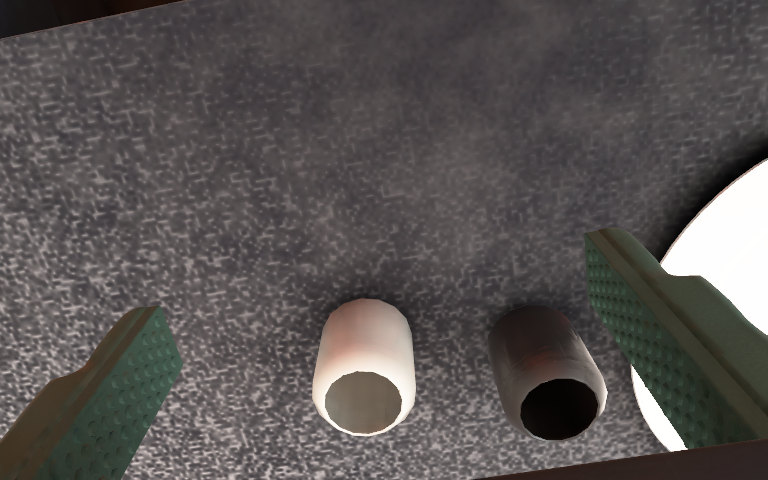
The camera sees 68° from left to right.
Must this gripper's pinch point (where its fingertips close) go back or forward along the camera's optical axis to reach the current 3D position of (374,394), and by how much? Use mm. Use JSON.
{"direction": "forward", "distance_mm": 193}

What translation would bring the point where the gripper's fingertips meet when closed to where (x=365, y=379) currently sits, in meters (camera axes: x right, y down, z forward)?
(-0.009, 0.071, 0.207)

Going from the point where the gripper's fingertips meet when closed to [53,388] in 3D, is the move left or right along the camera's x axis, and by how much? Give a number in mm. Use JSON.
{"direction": "left", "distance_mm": 67}

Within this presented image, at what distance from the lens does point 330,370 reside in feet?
0.970

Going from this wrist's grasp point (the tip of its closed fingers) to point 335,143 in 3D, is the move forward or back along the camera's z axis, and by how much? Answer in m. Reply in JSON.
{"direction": "forward", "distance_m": 0.162}

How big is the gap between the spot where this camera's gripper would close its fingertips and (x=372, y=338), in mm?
159

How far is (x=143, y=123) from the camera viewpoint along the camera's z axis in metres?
0.310

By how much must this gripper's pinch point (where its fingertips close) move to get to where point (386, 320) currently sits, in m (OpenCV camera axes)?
(0.004, 0.030, 0.176)

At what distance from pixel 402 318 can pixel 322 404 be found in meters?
0.074

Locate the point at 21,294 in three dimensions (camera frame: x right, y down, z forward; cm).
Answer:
(-22.3, 3.3, 35.2)

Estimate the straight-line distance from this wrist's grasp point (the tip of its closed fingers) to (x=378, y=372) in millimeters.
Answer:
148

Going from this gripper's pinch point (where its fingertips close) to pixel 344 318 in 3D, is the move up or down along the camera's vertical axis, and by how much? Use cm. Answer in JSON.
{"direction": "down", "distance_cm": 2.9}

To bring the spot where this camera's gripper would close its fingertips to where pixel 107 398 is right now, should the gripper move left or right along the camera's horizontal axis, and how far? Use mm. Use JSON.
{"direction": "left", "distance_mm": 56}

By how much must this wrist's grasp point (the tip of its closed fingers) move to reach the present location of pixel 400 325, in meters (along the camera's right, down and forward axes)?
(0.012, 0.034, 0.183)

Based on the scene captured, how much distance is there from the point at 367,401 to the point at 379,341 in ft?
0.181

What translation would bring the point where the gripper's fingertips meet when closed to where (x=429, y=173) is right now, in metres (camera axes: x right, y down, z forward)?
(0.028, -0.054, 0.169)

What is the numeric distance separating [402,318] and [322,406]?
0.245 feet

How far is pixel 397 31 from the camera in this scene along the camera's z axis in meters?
0.292

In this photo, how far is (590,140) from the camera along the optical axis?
1.027 ft

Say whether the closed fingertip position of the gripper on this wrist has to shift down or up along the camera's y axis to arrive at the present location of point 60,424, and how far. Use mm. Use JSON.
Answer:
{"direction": "down", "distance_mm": 19}
